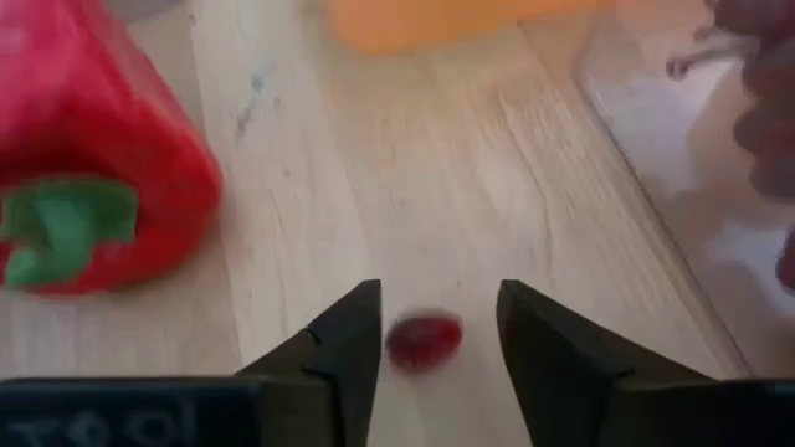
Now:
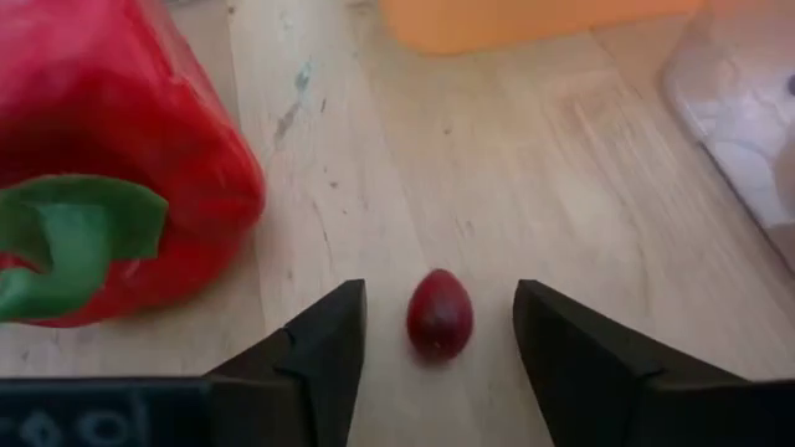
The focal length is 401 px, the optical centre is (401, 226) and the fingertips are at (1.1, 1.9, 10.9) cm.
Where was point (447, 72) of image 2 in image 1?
[388, 68]
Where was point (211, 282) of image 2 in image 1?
[183, 260]
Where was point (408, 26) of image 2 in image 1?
[350, 28]
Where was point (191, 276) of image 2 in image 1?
[165, 255]
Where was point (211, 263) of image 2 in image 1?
[181, 245]
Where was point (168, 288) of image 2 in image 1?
[146, 266]
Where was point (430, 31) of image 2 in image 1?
[370, 32]
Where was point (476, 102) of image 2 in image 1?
[412, 94]
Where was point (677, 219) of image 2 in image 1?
[579, 190]
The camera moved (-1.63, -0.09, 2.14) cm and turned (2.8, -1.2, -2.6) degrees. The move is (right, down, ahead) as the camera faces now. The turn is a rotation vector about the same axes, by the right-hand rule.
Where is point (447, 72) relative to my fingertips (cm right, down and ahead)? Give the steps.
Same point in image 1: (388, 68)
Lens distortion: small
Corrected for the turn = (388, 68) rotated by (-2.8, 1.2, 2.6) degrees = (403, 90)
Disparity in x = 403 - 447 = -44 px
Pixels from centre = 403 - 401 = 2 px
Depth = (focal length * move right - pixels from centre * move ahead) / disparity = (401 * (-1.63) - 2 * 2.14) / (-44) = (-653.63 - 4.28) / (-44) = -657.91 / (-44) = 15.0 cm
Right of the camera = (x - centre x) * depth / focal length = (447 - 401) * 15.0 / 401 = 1.7 cm
Down from the camera = (y - centre y) * depth / focal length = (72 - 226) * 15.0 / 401 = -5.8 cm
From the fingertips = (right, down, depth) - fingertips = (1.7, -5.8, 15.0) - (1.1, 1.9, 10.9) = (0.6, -7.7, 4.1) cm
Would the fingertips close on that exact spot? no
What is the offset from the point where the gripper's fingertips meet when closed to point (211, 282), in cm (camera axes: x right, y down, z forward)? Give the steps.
Same point in image 1: (183, 260)
Lens distortion: small
Corrected for the turn = (183, 260) rotated by (-2.8, 1.2, 2.6) degrees = (191, 270)
Disparity in x = 191 - 211 = -20 px
Pixels from centre = 191 - 401 = -210 px
Depth = (focal length * move right - pixels from centre * move ahead) / disparity = (401 * (-1.63) - (-210) * 2.14) / (-20) = (-653.63 - (-449.4)) / (-20) = -204.23 / (-20) = 10.2 cm
Right of the camera = (x - centre x) * depth / focal length = (211 - 401) * 10.2 / 401 = -4.8 cm
Down from the camera = (y - centre y) * depth / focal length = (282 - 226) * 10.2 / 401 = 1.4 cm
From the fingertips = (right, down, depth) - fingertips = (-4.8, 1.4, 10.2) - (1.1, 1.9, 10.9) = (-5.9, -0.5, -0.7) cm
Would the fingertips close on that exact spot? no
